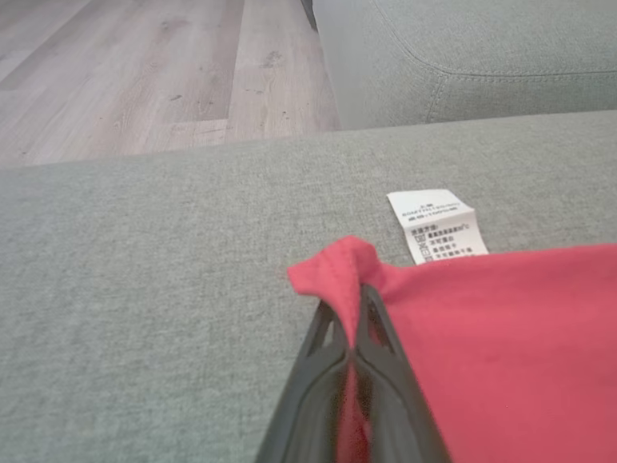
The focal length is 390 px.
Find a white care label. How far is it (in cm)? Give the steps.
Position in the image: (437, 225)
Opposite edges: (402, 229), (476, 217)
Apparent size = √((476 - 402)² + (229 - 217)²) = 75 px
Real size ≈ 3.0 cm
Distance from the camera = focal length × real size / apparent size = 390 × 3.0 / 75 = 15.6 cm
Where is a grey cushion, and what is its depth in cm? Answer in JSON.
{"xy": [38, 304], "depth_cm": 13.3}
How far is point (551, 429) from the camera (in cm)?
9.7
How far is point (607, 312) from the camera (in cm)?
12.1
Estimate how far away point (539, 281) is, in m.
0.125
